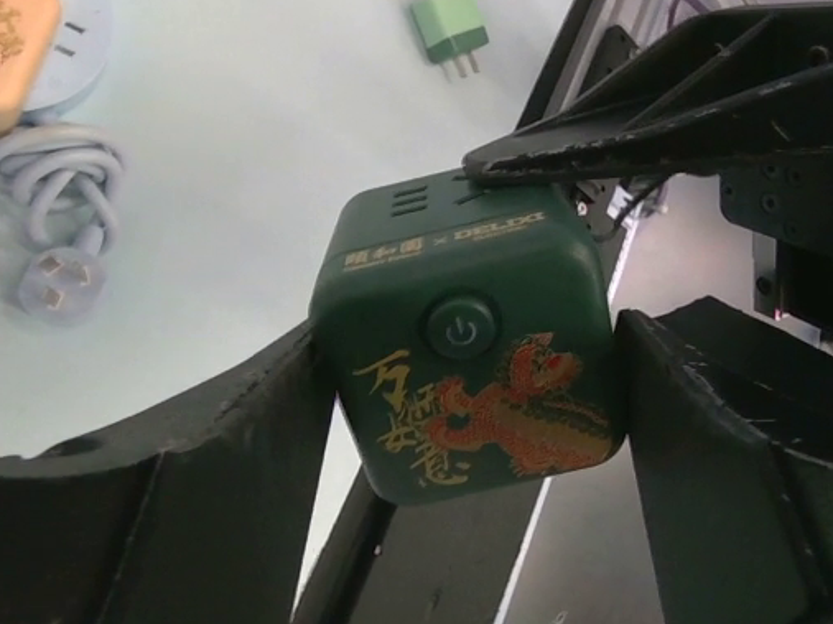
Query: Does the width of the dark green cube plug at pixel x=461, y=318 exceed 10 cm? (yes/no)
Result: No
